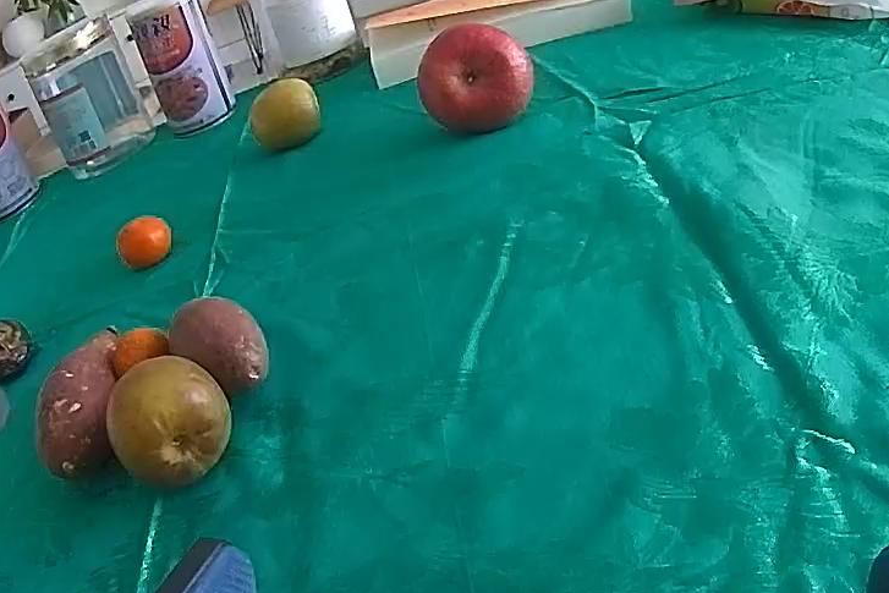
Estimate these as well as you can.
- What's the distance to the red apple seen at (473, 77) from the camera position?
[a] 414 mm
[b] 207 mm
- a
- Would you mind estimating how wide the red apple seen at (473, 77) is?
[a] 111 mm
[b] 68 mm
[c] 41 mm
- b
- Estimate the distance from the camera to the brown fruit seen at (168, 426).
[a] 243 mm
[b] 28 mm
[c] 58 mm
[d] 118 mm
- a
